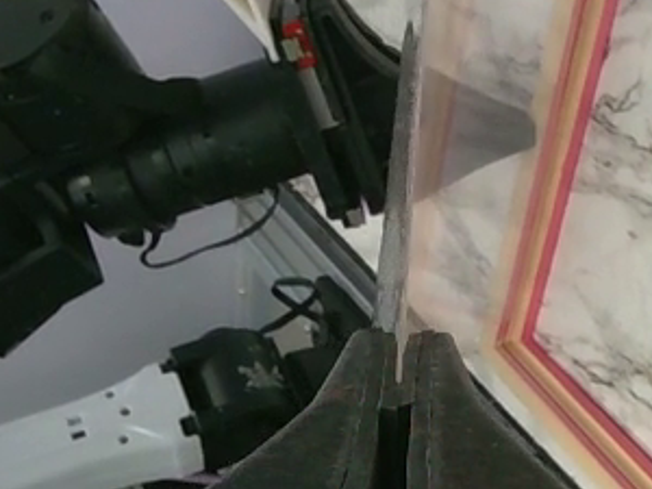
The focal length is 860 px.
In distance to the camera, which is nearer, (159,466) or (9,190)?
(9,190)

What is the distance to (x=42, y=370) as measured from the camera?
2.870 feet

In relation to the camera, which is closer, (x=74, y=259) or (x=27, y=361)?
(x=74, y=259)

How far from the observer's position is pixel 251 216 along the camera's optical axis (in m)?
0.857

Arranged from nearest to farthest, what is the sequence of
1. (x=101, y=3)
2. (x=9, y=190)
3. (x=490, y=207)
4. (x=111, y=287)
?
(x=9, y=190) → (x=490, y=207) → (x=101, y=3) → (x=111, y=287)

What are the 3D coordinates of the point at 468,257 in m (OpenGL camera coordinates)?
(0.073, -0.007, -0.429)

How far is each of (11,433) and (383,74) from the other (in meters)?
0.330

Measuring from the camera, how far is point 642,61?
1.167 feet

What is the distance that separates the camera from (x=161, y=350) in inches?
36.16

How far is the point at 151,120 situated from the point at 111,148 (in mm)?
21

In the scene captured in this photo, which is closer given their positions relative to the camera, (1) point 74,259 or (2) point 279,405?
(1) point 74,259

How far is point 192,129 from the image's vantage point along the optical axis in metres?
0.381

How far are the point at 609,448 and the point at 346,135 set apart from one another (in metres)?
0.198

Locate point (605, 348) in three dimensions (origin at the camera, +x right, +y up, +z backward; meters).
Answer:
(0.138, -0.052, -0.408)

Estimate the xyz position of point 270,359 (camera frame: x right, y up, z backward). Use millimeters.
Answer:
(-36, -78, -590)

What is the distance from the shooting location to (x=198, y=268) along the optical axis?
0.889m

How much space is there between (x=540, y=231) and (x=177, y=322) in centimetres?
55.4

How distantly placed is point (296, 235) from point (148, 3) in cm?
23.1

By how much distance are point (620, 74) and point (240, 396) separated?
1.052ft

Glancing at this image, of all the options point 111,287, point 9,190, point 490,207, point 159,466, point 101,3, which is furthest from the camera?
point 111,287

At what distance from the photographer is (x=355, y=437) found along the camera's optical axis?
0.309 ft

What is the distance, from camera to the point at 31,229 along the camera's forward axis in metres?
0.386

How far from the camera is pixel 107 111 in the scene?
354 millimetres
